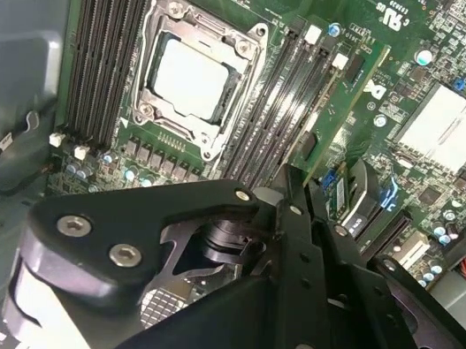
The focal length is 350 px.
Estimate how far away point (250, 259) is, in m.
0.12
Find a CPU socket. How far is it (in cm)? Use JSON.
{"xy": [199, 64], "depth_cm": 22.2}
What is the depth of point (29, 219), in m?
0.07
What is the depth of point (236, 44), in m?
0.21
